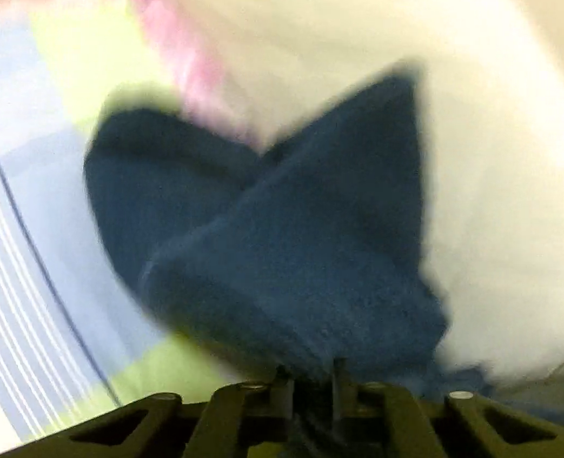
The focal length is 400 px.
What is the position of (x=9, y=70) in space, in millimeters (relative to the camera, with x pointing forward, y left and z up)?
(270, 235, 142)

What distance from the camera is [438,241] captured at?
330 millimetres

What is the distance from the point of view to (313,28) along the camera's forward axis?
1.059 ft

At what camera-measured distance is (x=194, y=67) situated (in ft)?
1.243

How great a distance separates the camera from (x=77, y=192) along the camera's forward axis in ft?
0.904

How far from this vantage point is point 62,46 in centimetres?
30.7

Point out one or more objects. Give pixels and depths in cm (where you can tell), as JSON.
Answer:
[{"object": "navy garment", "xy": [280, 248]}, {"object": "cream pillow", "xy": [512, 141], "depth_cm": 29.6}]

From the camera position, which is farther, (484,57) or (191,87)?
(191,87)

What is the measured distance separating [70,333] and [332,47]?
301 mm

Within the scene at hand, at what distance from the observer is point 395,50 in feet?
1.003

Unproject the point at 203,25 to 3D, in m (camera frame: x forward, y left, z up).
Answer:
(0.369, 0.082, 0.207)

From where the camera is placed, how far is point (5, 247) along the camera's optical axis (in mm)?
230

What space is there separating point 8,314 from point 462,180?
355mm

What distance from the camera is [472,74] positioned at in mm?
294

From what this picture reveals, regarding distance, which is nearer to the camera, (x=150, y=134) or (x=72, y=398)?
(x=72, y=398)

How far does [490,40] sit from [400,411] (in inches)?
12.98

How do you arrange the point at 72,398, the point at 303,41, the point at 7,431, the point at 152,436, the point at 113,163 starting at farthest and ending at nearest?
the point at 303,41 > the point at 113,163 > the point at 72,398 > the point at 7,431 > the point at 152,436
